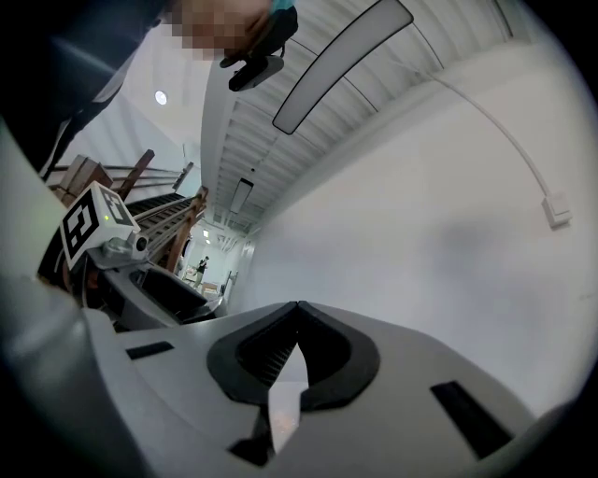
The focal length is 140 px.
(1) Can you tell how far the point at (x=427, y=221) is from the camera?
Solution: Roughly 17.4 inches from the viewpoint.
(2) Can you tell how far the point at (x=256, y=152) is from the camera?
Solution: Roughly 66.0 inches from the viewpoint.
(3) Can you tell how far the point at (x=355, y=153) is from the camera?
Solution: Roughly 40.1 inches from the viewpoint.
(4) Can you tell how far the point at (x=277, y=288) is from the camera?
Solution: Roughly 50.3 inches from the viewpoint.
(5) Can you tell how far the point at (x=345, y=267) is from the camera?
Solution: Roughly 28.7 inches from the viewpoint.
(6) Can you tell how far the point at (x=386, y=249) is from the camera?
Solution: Roughly 22.2 inches from the viewpoint.
